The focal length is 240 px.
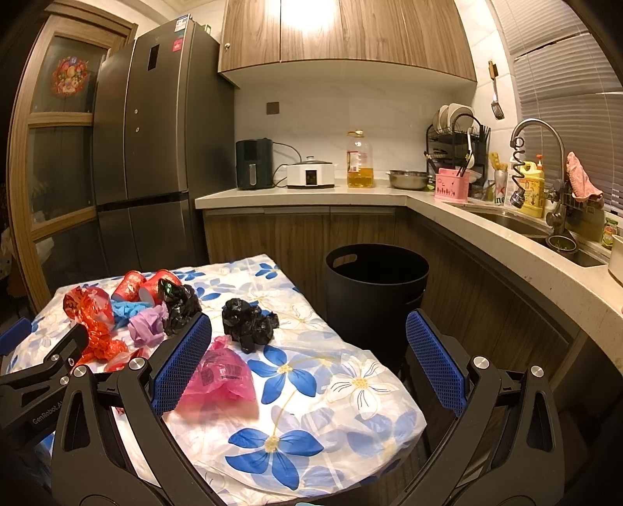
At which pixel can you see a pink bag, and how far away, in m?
(222,374), 0.214 m

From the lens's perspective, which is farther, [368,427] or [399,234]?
[399,234]

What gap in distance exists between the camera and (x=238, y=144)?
4.073 ft

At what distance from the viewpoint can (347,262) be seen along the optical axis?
1.944 ft

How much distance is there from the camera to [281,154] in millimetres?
1448

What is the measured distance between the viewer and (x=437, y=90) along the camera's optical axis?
119.2 centimetres

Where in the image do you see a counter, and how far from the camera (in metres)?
[311,194], 0.979 metres

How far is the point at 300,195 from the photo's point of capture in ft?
3.237

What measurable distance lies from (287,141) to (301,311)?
127.1 cm

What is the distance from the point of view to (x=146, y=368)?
61 mm

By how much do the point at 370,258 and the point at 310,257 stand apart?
52.0 cm

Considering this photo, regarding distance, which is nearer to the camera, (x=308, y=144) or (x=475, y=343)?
(x=475, y=343)

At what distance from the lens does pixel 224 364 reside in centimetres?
22.7

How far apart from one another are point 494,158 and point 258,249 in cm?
122.9

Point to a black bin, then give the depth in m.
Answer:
(375,288), 0.375 m

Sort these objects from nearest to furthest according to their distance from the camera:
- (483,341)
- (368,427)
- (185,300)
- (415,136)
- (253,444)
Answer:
(253,444) → (368,427) → (185,300) → (483,341) → (415,136)

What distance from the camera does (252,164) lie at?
4.024ft

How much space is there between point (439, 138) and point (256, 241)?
126.0 cm

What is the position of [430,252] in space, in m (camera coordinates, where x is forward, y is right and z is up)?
(0.745, 0.422, -0.016)

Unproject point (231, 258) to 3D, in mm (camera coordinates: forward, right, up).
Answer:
(1119, -379, -53)
